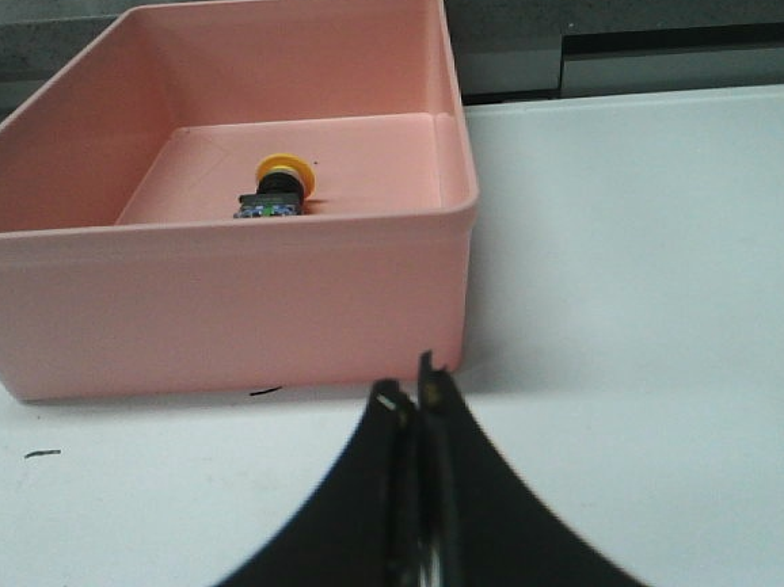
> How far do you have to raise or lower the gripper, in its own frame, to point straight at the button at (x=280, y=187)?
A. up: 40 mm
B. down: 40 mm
B
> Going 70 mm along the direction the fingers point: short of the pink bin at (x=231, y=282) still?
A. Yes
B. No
A
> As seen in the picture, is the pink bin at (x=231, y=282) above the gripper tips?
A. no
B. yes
B
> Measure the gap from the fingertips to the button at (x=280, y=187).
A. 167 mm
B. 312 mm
B
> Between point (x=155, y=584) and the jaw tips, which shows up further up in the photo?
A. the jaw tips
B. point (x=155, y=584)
A
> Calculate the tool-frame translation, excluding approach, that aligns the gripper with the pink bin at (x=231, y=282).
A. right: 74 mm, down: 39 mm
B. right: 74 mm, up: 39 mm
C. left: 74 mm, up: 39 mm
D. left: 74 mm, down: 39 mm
D
